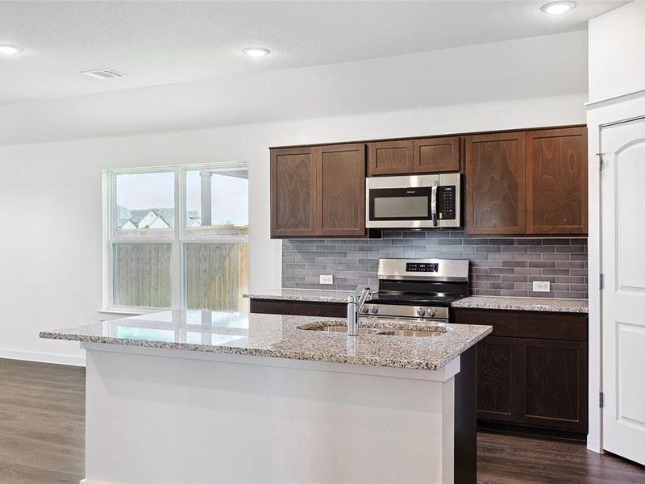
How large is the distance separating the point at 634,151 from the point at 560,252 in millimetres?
1203

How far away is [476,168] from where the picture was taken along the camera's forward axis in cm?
454

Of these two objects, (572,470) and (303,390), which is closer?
(303,390)

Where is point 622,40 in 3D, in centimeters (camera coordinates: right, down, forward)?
(173, -116, 355)

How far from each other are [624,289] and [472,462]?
152cm

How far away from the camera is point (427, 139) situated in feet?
15.4

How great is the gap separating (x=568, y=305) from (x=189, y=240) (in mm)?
3659

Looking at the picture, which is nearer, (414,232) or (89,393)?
(89,393)

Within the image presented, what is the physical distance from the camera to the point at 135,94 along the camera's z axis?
565 centimetres

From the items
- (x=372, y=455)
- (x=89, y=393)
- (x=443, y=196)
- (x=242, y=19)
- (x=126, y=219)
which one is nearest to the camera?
(x=372, y=455)

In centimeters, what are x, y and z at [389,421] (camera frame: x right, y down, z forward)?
(27, 72, 247)

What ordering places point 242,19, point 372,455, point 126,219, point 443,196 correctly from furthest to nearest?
point 126,219 > point 443,196 > point 242,19 > point 372,455

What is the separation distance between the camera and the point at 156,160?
20.4 ft

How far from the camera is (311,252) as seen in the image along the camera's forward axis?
5516 millimetres

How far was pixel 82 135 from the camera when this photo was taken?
649 cm

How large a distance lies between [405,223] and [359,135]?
96 cm

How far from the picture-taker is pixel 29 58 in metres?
4.65

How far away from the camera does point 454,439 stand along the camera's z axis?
2534 mm

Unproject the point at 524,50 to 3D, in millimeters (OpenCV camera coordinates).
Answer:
(1379, -1307, 4205)

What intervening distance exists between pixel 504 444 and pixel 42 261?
5.23 meters

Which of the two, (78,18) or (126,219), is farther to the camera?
(126,219)

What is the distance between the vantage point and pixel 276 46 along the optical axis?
4.31 meters

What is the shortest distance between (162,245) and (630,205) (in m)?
4.42
